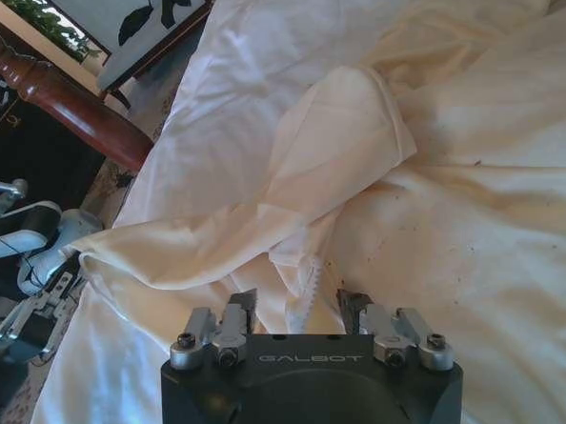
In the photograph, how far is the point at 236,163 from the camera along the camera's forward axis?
47.3cm

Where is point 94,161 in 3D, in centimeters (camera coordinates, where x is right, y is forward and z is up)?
(-166.5, 327.6, 44.8)

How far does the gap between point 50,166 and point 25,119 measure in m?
0.402

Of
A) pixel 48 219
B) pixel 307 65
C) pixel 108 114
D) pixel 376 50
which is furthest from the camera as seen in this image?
pixel 48 219

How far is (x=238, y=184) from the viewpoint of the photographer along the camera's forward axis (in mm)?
447

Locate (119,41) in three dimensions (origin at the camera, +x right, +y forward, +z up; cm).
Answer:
(-166.4, 377.3, 174.0)

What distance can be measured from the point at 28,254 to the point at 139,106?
187.8 cm

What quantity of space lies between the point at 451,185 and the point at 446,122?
0.128ft

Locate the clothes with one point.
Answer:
[340,156]

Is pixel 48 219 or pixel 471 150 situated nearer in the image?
pixel 471 150

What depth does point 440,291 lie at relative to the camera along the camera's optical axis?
201mm

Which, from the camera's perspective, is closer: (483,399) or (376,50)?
(483,399)

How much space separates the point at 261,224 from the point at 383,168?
0.368 feet

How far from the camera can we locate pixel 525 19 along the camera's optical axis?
0.876 feet

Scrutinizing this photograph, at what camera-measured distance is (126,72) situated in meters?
3.485

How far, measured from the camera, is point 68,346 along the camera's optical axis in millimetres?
476

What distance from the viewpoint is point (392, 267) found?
0.236 meters

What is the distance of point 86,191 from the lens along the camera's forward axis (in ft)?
10.413
